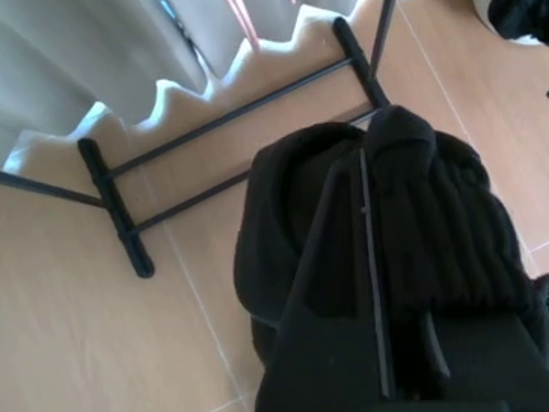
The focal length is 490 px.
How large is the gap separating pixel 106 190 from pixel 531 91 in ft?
3.937

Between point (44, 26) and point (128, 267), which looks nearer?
point (44, 26)

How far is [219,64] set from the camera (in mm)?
1302

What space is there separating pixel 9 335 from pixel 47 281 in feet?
0.524

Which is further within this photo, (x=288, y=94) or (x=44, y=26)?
(x=288, y=94)

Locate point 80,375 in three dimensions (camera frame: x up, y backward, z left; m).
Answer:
(-0.427, -1.345, 0.484)

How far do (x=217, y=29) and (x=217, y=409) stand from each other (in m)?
0.934

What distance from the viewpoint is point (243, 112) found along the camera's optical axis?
138.6cm

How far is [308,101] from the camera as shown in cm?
137.8

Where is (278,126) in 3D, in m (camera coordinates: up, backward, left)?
(0.222, -1.377, -0.012)

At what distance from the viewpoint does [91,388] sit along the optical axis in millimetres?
1336

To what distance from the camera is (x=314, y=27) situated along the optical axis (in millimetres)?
1401

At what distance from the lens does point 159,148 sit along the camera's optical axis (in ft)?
4.606

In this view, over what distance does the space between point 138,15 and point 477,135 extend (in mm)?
896

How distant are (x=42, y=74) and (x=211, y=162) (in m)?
0.445

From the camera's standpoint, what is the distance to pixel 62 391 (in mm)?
1342

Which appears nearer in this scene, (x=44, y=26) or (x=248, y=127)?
(x=44, y=26)

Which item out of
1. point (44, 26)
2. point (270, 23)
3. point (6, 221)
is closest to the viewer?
point (44, 26)

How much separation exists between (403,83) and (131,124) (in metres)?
0.746

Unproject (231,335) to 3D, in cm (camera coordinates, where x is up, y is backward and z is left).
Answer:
(-33.3, -131.8, 10.7)

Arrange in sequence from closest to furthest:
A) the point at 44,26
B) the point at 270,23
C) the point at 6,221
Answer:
the point at 44,26, the point at 270,23, the point at 6,221

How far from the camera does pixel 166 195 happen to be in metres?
1.394

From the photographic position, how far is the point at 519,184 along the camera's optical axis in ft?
4.210
